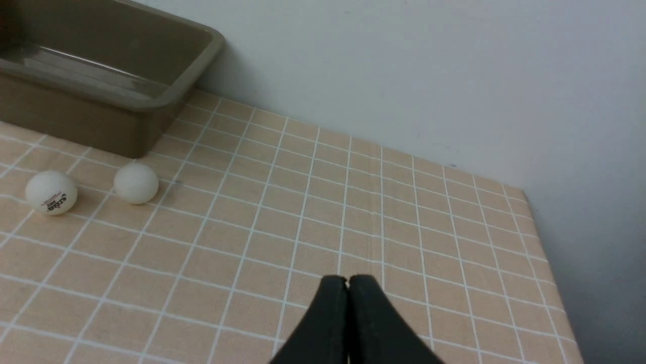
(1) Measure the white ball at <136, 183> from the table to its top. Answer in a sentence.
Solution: The white ball at <136, 183> rises 3.6 cm from the table.
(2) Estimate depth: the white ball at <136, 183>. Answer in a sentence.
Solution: From the viewpoint of this photo, the white ball at <136, 183> is 43.5 cm away.
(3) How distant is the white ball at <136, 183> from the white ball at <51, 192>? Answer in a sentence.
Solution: The Euclidean distance from the white ball at <51, 192> to the white ball at <136, 183> measures 6.9 cm.
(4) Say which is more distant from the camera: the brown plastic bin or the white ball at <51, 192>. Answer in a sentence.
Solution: Seen from the camera, of the brown plastic bin and the white ball at <51, 192> the further one is the brown plastic bin.
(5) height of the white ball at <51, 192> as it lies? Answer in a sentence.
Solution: In this pose, the height of the white ball at <51, 192> is 3.6 cm.
